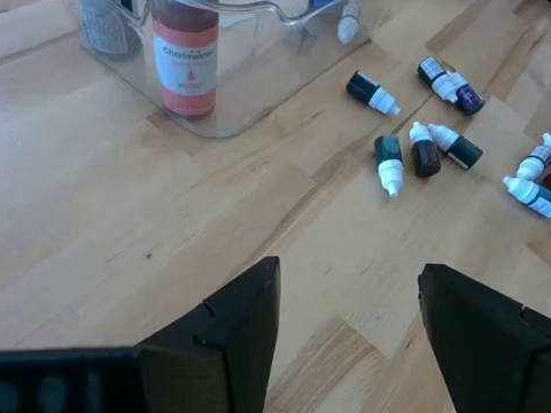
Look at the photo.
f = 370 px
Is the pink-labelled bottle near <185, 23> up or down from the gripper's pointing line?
up
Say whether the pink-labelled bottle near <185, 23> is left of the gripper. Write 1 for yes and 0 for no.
1
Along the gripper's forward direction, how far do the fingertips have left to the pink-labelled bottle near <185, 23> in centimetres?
12
